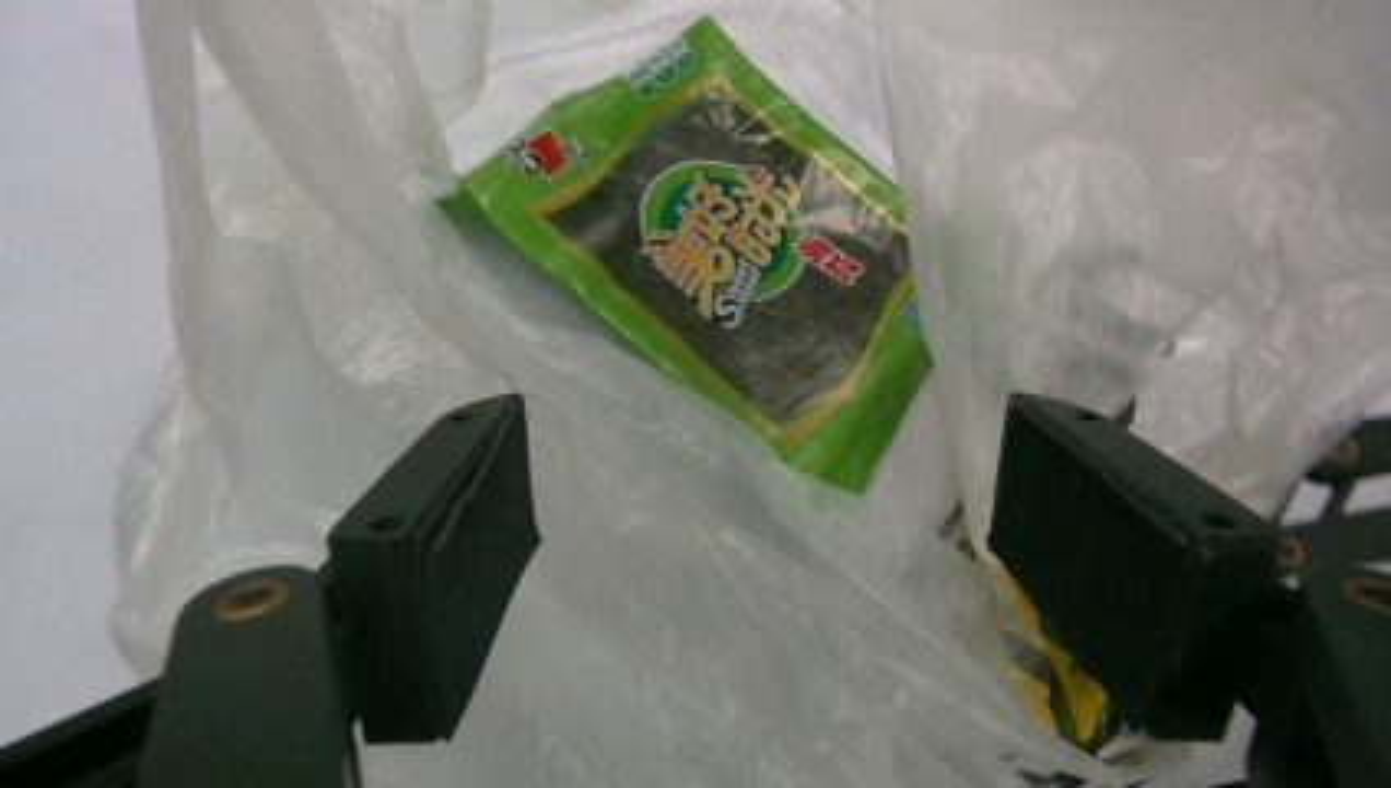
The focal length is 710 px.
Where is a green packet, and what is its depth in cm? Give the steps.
Position in the image: (687, 201)
Edges: (560, 101), (926, 373)
Size in the image = sqrt((926 - 560)**2 + (373 - 101)**2) = 456 px
Actual size ~ 13.5 cm
Depth = focal length * actual size / size in the image = 710 * 13.5 / 456 = 21.0 cm
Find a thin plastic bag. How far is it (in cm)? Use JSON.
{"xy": [749, 638], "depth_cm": 17.0}
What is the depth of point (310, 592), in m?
0.07
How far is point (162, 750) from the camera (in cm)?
4.8
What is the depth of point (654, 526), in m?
0.18
